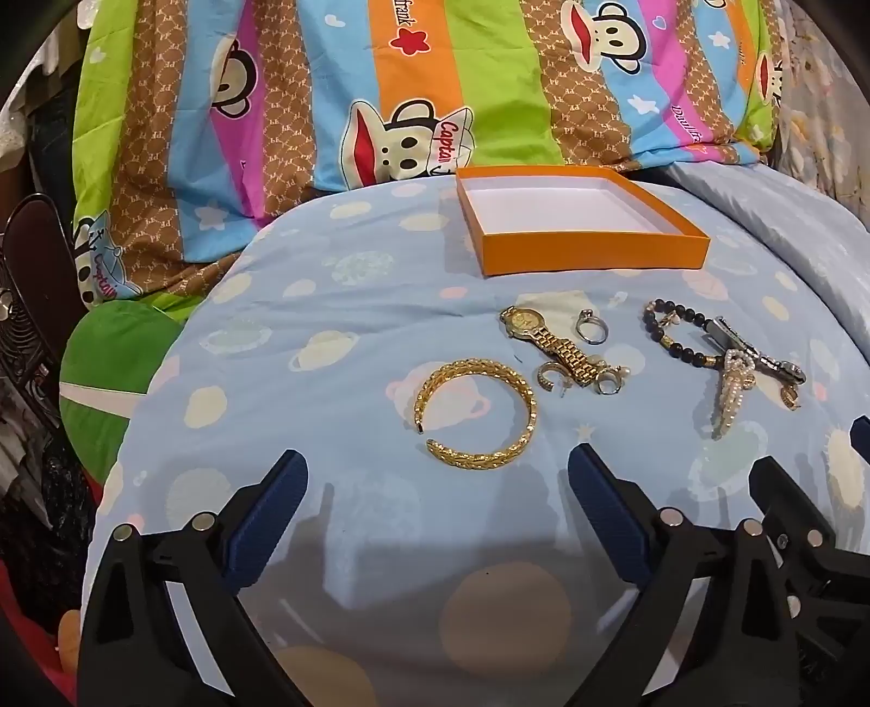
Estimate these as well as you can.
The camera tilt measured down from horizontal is 45 degrees.
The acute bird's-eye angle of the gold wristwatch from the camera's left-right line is 63 degrees.
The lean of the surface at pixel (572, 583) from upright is 90 degrees.
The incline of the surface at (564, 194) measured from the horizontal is 3 degrees.
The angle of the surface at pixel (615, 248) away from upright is 2 degrees.
